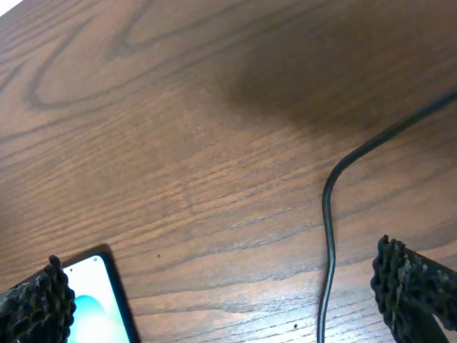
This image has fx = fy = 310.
The distance from the fingertips to the phone at pixel (103, 324) is 8 in.
